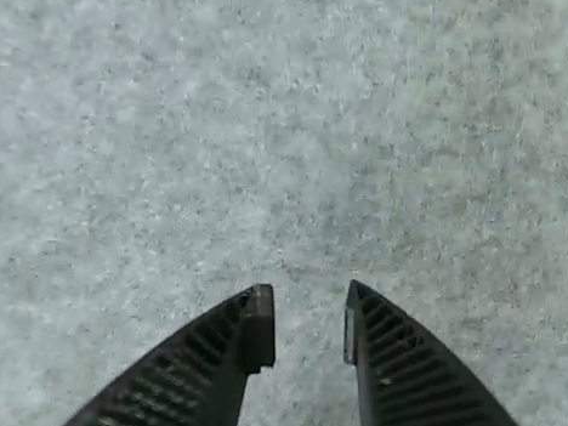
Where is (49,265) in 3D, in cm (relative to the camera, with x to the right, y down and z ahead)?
(-7.2, 1.6, 17.3)

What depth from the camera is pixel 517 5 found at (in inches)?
7.61

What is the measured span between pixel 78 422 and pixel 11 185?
10.8 cm

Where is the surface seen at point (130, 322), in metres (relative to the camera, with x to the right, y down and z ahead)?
(-0.049, 0.035, 0.177)

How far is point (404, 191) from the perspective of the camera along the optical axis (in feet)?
0.62

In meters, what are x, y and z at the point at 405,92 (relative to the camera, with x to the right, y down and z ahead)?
(0.042, -0.041, 0.188)

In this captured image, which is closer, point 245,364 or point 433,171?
point 245,364

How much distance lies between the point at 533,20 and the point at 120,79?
0.14 metres

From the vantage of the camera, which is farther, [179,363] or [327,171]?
[327,171]

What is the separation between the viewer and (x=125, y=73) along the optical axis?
0.17m

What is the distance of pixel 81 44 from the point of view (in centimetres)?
17.2

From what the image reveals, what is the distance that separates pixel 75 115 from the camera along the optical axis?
172 mm

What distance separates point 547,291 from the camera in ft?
0.65

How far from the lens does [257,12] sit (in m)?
0.18

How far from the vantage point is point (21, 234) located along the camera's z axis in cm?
17.1

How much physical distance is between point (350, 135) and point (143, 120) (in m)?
0.07

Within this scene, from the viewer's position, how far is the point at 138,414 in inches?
3.44

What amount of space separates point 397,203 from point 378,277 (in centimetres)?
2.6

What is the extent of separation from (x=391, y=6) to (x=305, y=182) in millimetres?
67

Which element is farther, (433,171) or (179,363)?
(433,171)

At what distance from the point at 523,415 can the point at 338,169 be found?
0.367 ft
